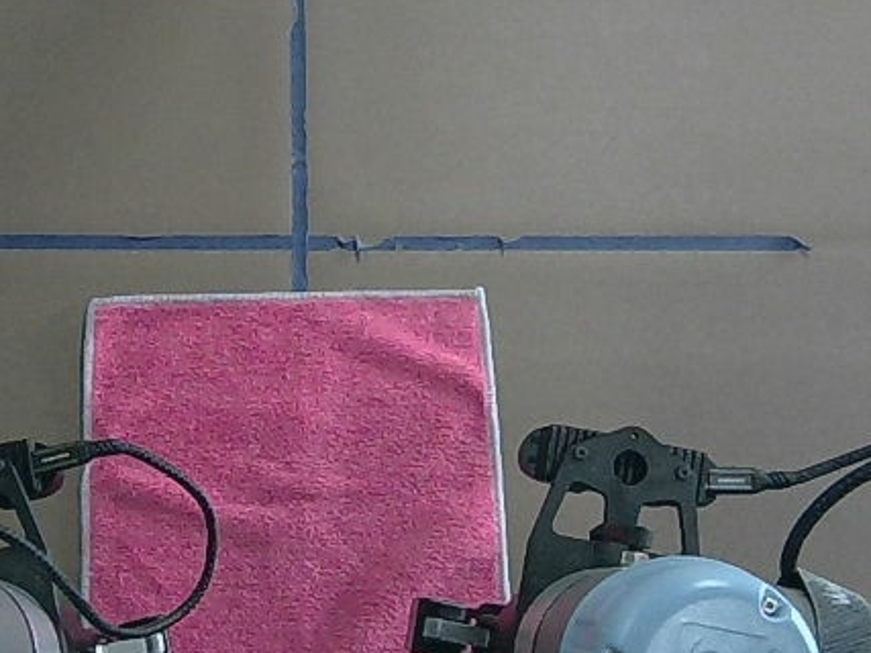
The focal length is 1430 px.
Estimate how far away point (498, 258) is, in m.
0.893
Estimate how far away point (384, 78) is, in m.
0.941
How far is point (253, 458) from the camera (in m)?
0.843
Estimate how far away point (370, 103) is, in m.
0.936
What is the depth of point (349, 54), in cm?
94.6
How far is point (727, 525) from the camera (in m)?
0.832
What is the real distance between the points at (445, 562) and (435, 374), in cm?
11.7
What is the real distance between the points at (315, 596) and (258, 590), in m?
0.033
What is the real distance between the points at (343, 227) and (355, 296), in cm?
4.9
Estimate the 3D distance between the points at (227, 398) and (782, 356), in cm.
33.9
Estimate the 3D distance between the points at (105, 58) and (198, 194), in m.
0.122
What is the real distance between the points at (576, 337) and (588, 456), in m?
0.272
